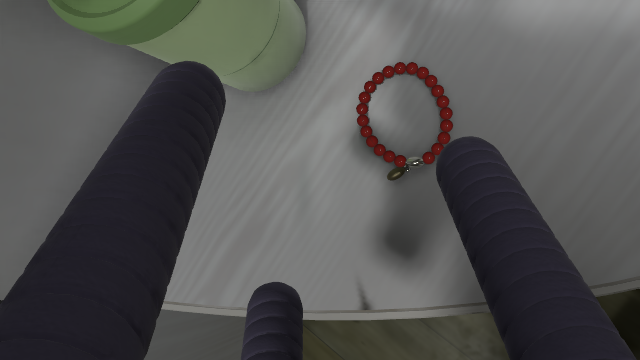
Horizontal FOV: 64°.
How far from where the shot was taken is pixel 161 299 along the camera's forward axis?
65 mm

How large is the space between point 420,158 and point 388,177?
0.020 m

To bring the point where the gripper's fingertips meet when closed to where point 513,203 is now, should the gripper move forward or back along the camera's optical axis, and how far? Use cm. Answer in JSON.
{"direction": "back", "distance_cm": 3.9}

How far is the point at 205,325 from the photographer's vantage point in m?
0.687

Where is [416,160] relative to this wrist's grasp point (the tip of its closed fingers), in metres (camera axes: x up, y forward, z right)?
(0.012, 0.128, 0.053)

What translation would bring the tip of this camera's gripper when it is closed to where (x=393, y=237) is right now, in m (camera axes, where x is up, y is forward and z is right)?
(-0.030, 0.135, 0.042)

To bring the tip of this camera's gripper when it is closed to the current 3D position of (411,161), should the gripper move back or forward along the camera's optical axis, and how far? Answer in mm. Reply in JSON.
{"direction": "forward", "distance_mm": 129}

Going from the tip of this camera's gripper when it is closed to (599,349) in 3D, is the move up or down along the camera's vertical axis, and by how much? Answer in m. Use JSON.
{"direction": "down", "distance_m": 0.023}

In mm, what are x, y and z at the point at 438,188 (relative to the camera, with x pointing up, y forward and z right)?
(-5, 270, 63)

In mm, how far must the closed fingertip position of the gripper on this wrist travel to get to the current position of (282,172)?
163

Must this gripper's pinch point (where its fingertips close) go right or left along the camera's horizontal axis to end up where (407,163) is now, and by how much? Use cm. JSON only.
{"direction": "right", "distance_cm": 4.9}

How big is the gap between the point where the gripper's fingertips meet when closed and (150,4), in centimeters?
10.0

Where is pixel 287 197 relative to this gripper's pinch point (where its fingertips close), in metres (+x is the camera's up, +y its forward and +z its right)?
(-0.009, 0.159, -0.017)

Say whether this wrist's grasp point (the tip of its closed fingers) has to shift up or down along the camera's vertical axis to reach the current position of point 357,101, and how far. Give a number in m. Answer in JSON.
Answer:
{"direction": "up", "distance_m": 0.046}

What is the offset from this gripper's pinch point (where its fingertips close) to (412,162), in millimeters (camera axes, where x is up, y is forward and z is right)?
(11, 128, 51)

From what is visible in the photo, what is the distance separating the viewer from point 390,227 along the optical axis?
0.910ft

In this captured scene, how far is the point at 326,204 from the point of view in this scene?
0.291m

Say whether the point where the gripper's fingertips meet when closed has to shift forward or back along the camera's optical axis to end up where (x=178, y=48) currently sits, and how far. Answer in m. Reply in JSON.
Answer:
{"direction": "forward", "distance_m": 0.082}
